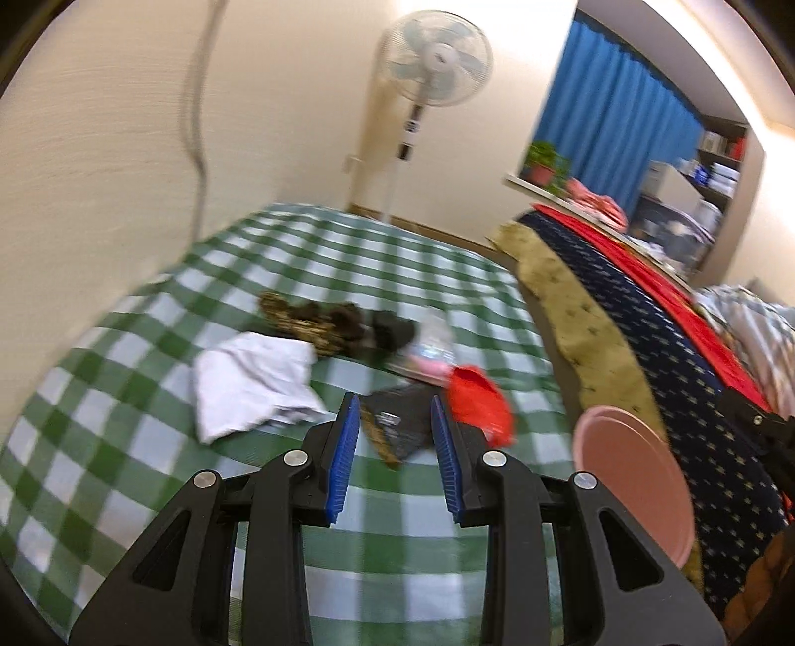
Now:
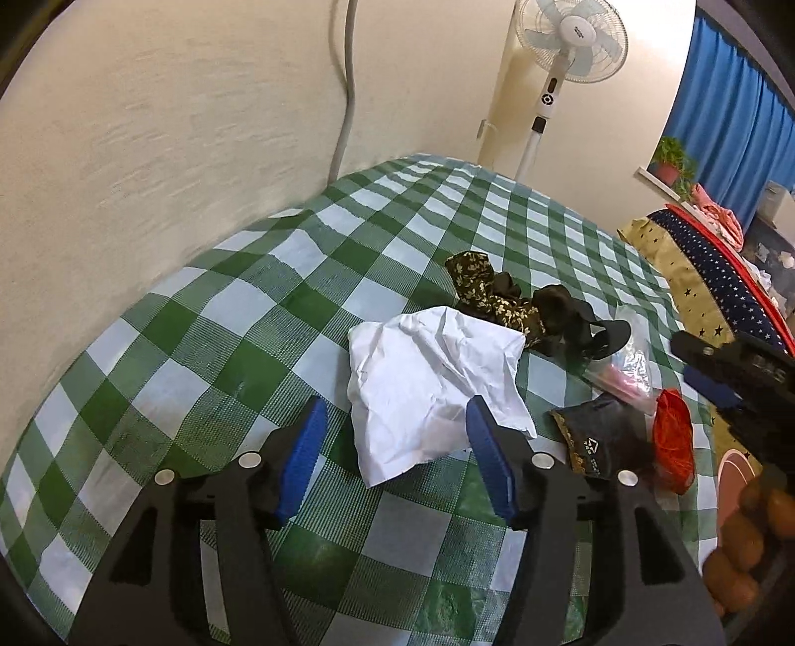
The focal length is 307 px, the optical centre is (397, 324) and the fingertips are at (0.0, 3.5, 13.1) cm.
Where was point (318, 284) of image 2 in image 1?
[177, 329]
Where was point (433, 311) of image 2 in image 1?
[244, 337]
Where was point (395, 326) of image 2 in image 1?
[219, 350]
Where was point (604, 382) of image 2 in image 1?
[409, 371]
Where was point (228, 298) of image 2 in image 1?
[122, 345]
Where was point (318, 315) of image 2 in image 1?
[177, 349]
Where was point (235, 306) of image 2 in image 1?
[127, 349]
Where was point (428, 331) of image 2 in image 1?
[240, 350]
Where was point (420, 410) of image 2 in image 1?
[231, 398]
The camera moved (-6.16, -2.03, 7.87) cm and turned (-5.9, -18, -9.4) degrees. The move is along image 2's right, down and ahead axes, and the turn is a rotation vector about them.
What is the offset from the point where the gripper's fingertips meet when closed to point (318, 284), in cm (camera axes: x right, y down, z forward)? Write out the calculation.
In image 1: (177, 329)
Lens distortion: too large to triangulate
Depth by eye ≈ 17.9 cm
Right of the camera ≈ -4.8 cm
Down from the camera ≈ -2.4 cm
From the fingertips = (right, down, depth) − fingertips = (-4.8, -2.4, 17.9) − (0.0, 3.5, 13.1) = (-4.8, -5.9, 4.8) cm
Between the fingers? no
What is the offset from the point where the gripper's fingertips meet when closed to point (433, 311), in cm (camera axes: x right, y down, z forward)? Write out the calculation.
In image 1: (244, 337)
Lens distortion: too large to triangulate
Depth by eye ≈ 15.1 cm
Right of the camera = (x − centre x) × depth ÷ focal length = (433 − 397) × 15.1 ÷ 307 = 1.8 cm
Down from the camera = (y − centre y) × depth ÷ focal length = (311 − 324) × 15.1 ÷ 307 = -0.6 cm
From the fingertips = (right, down, depth) − fingertips = (1.8, -0.6, 15.1) − (0.0, 3.5, 13.1) = (1.8, -4.1, 2.0) cm
Between the fingers? no
